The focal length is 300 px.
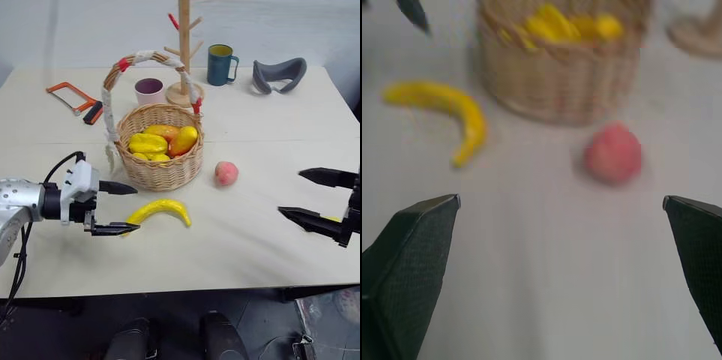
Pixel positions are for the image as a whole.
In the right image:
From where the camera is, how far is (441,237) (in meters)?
0.086

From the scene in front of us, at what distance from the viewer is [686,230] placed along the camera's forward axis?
0.293ft

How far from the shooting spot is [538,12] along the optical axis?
1.344 feet

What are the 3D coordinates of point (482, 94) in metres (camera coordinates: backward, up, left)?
(-0.383, 0.112, 0.077)

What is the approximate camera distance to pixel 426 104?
13.78 inches

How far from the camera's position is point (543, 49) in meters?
0.287

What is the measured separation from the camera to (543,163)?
326mm

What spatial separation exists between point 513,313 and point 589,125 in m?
0.228

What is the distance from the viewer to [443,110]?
349 mm

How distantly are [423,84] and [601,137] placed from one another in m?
0.209

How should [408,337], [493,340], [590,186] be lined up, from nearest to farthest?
[408,337]
[493,340]
[590,186]

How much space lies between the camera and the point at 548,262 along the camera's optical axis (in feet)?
0.865

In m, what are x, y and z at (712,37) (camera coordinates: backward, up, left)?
(-0.510, 0.248, -0.297)

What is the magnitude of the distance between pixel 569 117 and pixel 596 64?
72mm

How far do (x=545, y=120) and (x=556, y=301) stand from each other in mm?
207

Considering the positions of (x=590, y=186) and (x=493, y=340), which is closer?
(x=493, y=340)

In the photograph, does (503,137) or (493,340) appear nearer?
(493,340)
